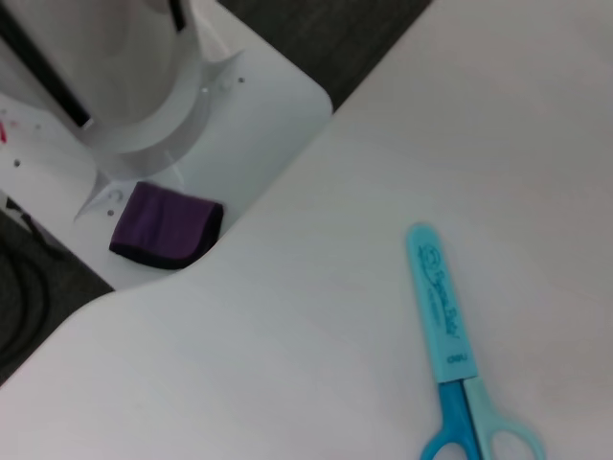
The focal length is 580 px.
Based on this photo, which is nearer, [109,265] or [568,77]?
[568,77]

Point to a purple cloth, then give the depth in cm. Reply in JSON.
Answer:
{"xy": [165, 225], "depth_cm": 75.3}

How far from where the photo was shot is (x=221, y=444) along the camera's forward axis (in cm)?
24.1

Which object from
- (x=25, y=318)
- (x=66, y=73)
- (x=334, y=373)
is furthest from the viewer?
(x=25, y=318)

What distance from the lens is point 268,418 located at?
24.5cm

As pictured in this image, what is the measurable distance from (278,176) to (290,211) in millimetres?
18

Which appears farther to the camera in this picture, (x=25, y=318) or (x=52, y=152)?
(x=25, y=318)

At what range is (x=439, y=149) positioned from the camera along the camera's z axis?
10.88 inches

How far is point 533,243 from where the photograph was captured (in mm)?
269

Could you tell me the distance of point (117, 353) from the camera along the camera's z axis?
0.247 m

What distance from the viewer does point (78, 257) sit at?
29.99 inches

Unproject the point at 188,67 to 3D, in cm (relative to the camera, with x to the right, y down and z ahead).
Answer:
(-15.2, -20.0, 71.3)

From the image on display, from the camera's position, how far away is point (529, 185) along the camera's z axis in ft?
0.903

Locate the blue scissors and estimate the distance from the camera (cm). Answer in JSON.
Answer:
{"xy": [450, 327], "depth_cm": 25.2}

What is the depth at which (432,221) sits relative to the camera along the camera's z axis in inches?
10.56

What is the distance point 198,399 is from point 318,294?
0.220ft

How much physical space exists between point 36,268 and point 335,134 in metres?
0.884

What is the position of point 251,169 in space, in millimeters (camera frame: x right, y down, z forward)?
(-85, -86, 797)

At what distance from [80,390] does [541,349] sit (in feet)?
0.651
